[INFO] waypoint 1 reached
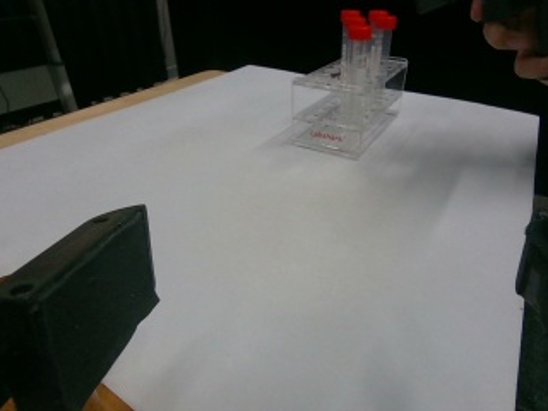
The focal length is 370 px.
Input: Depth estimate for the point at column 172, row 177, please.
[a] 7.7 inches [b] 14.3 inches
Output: [b] 14.3 inches
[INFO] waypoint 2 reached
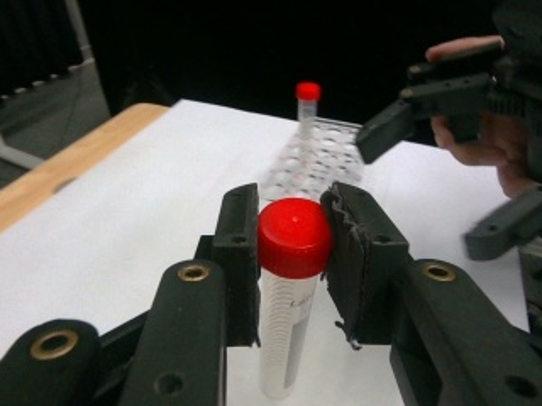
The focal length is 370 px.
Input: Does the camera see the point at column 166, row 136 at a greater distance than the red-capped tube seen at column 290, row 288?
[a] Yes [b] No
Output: [a] Yes
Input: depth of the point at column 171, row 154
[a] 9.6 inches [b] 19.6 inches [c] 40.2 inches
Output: [b] 19.6 inches
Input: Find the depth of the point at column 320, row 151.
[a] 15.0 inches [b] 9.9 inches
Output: [a] 15.0 inches
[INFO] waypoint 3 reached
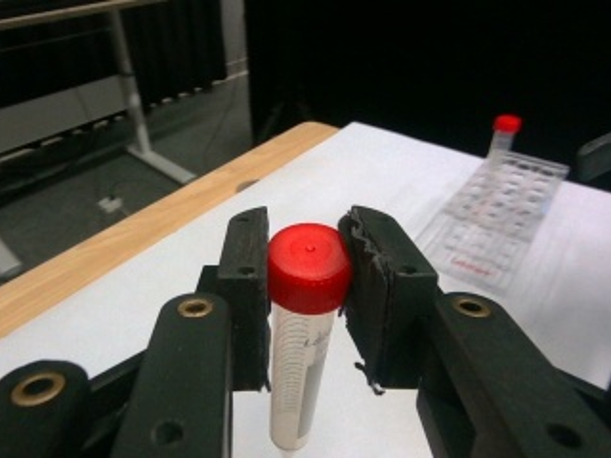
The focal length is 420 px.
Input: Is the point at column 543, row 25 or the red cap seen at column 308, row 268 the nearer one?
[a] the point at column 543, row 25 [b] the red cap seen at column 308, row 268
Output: [b] the red cap seen at column 308, row 268
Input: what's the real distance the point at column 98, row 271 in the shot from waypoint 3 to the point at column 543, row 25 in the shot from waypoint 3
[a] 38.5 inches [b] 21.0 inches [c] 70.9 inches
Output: [a] 38.5 inches
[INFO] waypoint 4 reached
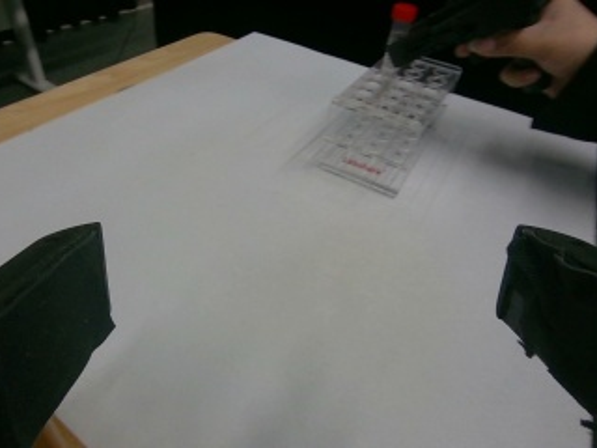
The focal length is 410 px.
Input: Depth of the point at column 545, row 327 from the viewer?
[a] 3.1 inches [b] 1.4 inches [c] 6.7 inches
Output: [a] 3.1 inches
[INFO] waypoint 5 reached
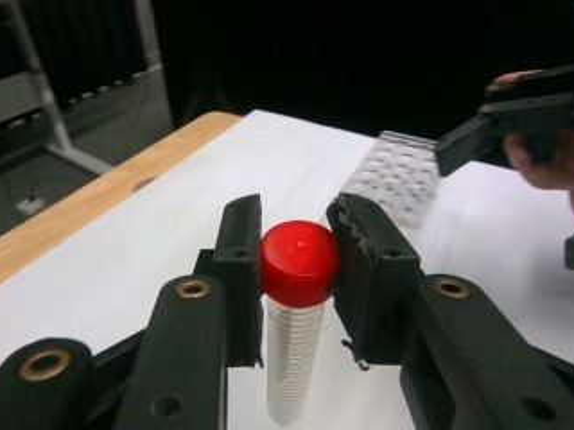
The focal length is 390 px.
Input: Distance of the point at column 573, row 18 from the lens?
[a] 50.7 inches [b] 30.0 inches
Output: [b] 30.0 inches
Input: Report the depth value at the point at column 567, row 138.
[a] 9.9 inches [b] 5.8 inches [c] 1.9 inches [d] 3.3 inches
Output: [a] 9.9 inches
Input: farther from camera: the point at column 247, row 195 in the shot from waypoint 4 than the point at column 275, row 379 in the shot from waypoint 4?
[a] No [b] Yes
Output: [b] Yes
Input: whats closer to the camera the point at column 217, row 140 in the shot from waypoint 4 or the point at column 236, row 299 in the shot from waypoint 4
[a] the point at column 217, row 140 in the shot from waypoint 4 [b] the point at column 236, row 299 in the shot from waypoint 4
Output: [b] the point at column 236, row 299 in the shot from waypoint 4
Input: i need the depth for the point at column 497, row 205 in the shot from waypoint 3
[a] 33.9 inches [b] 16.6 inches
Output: [b] 16.6 inches
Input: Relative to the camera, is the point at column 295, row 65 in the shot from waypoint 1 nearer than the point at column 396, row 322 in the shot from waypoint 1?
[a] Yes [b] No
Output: [b] No
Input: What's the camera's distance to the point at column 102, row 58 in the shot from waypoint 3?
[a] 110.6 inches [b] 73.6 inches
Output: [b] 73.6 inches
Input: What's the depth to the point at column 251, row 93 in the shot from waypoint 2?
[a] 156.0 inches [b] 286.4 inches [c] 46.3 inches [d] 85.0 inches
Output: [c] 46.3 inches
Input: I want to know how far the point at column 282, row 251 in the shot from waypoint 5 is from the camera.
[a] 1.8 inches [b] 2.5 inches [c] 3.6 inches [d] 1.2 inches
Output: [c] 3.6 inches
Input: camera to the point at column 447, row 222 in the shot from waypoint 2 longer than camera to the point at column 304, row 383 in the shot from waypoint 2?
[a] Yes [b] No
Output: [a] Yes
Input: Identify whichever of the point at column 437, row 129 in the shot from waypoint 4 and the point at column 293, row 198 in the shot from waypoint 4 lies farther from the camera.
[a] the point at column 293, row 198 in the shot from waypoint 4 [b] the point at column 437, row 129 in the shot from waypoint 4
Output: [b] the point at column 437, row 129 in the shot from waypoint 4
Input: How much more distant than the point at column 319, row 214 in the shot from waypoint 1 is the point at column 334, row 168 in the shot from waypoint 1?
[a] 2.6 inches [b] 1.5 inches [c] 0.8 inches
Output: [a] 2.6 inches
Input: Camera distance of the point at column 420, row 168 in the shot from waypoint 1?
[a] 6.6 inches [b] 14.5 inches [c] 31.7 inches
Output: [b] 14.5 inches
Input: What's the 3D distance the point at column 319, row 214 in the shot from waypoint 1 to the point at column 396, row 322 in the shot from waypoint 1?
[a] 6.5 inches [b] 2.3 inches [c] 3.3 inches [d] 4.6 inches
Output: [d] 4.6 inches
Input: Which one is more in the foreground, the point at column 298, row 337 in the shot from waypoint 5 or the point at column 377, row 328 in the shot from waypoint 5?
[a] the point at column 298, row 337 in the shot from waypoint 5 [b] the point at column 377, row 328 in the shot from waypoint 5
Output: [b] the point at column 377, row 328 in the shot from waypoint 5
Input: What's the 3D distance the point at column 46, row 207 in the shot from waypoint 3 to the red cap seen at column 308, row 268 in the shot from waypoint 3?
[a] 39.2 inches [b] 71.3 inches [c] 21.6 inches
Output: [b] 71.3 inches
